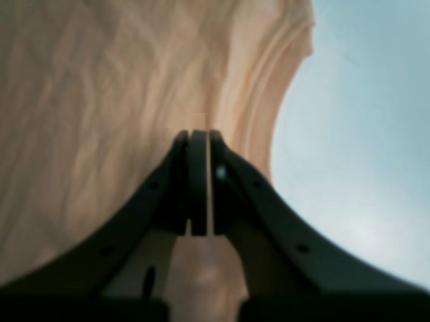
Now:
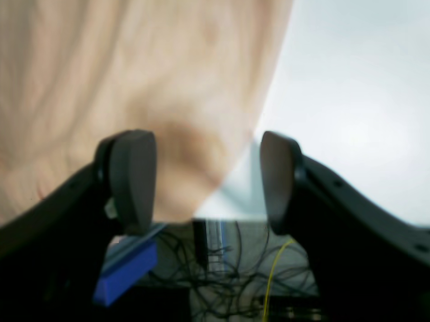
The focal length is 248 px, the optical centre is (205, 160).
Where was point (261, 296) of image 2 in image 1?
out of view
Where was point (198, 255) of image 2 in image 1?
out of view
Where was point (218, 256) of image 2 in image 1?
out of view
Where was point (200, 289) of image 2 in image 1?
out of view
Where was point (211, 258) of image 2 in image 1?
out of view
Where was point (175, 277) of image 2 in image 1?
out of view
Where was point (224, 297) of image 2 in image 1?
out of view
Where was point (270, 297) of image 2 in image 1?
out of view
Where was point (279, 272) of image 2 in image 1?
out of view
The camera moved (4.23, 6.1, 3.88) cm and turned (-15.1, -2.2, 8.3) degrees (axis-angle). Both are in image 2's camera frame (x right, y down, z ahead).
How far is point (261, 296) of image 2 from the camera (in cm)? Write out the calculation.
Same point in image 1: out of view, so can't triangulate
Depth by eye: about 92.2 cm
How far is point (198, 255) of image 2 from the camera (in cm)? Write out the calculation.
Same point in image 1: out of view, so can't triangulate
Depth by eye: about 94.7 cm
